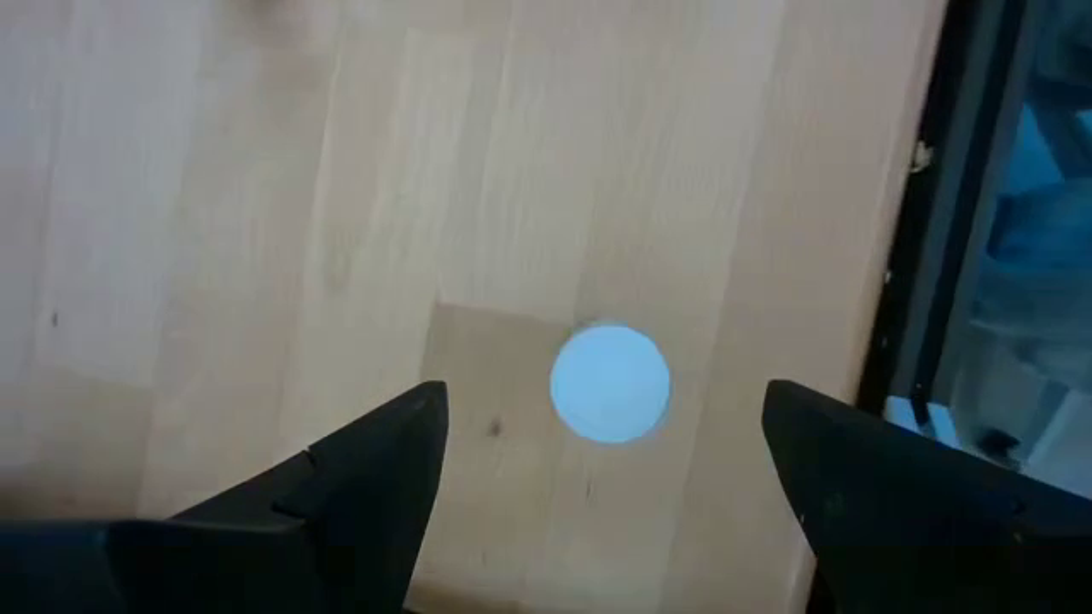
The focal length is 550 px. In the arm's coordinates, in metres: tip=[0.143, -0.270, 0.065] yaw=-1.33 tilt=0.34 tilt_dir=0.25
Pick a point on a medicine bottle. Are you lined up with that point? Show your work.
Medicine bottle: pixel (609, 379)
Going straight down, the gripper lands at: (598, 398)
Offset right in the picture ≈ 0.002 m
Offset up in the picture ≈ 0.005 m
Picture right, in the arm's axes = (cos(yaw), sin(yaw)) = (cos(-1.33), sin(-1.33)) = (0.238, -0.971)
Picture up, in the arm's axes = (-sin(yaw), cos(yaw)) = (0.971, 0.238)
Move = offset right × picture right + offset up × picture up = 0.002 × (0.238, -0.971) + 0.005 × (0.971, 0.238) = (0.005, -0.001) m
New position = tip + move = (0.143, -0.270) + (0.005, -0.001) = (0.148, -0.271) m
Length of the move = √(0.005² + (-0.001)²) = 0.005 m
Lined up (within 0.02 m)? 0.005 < 0.02, so yes
